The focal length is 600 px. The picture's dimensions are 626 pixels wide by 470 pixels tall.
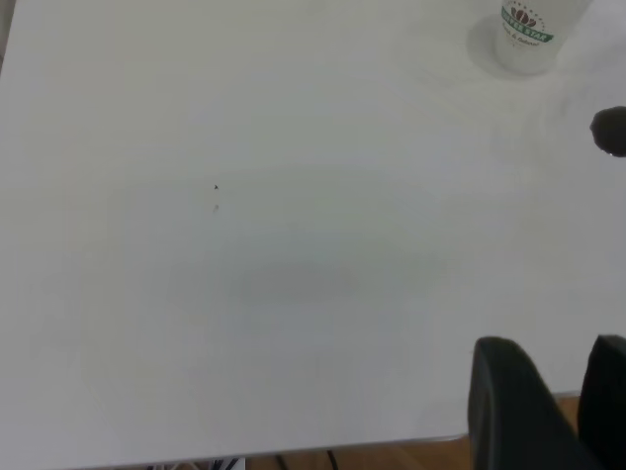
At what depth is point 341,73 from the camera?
1.998ft

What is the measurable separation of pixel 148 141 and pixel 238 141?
0.277 ft

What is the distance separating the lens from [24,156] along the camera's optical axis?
571 millimetres

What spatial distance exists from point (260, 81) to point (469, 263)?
0.273 metres

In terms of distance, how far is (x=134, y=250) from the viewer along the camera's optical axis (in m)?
0.523

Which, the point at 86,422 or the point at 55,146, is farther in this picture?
the point at 55,146

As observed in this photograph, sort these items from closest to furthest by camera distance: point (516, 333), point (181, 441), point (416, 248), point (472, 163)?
point (181, 441), point (516, 333), point (416, 248), point (472, 163)

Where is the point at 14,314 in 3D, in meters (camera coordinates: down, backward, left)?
(0.065, -0.500, 0.242)

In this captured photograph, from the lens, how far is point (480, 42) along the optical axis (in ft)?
2.044

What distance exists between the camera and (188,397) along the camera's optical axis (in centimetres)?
46.5

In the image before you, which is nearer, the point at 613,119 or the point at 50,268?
the point at 50,268

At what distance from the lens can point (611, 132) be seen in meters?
0.568

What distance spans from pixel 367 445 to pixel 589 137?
1.147ft

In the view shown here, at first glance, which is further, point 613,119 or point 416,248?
point 613,119

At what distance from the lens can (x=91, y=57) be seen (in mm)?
625

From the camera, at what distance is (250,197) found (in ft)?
1.788

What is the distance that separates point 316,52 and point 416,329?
1.006 ft

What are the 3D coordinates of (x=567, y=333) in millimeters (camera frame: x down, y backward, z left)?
(79, -480, -201)

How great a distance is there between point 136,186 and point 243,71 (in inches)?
6.35

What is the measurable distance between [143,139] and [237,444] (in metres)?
0.296

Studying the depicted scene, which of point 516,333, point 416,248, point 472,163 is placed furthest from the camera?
point 472,163

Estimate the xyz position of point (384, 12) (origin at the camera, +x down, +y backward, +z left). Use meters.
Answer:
(-0.235, -0.646, -0.075)

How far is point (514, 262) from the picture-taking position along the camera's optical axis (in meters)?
0.509
